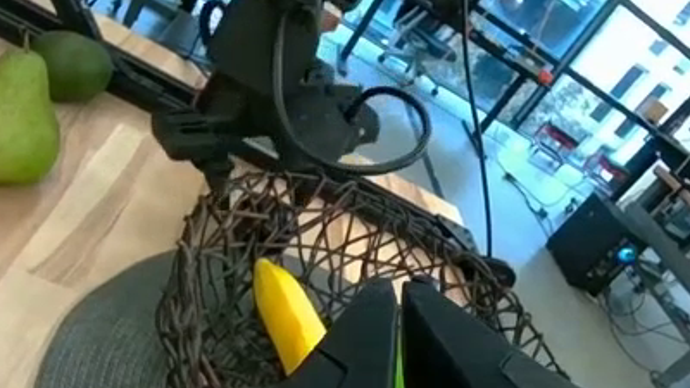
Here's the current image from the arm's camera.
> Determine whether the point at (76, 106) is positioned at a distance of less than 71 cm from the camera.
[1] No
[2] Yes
2
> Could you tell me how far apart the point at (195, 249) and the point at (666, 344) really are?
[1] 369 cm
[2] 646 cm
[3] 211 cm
1
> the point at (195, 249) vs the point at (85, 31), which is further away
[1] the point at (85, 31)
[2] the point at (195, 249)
1
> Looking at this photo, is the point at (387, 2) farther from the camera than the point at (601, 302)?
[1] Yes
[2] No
1
